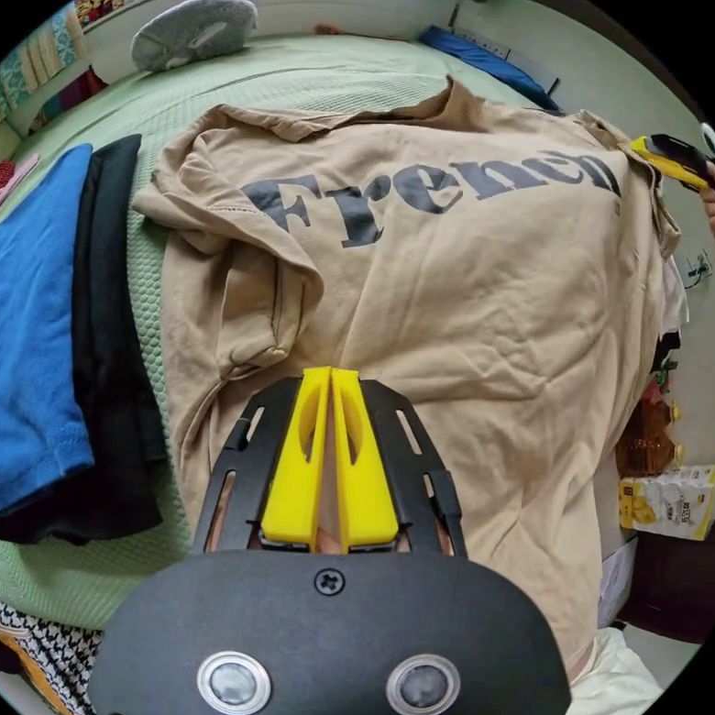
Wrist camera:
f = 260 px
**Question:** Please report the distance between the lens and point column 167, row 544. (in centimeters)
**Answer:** 12.0 cm.

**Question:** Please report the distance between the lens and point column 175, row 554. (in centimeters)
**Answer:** 11.9 cm.

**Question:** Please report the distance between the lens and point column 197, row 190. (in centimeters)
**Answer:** 16.2 cm.

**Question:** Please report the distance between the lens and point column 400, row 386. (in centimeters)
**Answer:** 16.3 cm.

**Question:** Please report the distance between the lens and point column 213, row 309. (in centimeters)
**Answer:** 15.6 cm.

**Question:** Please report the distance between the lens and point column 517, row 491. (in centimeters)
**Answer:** 16.8 cm.

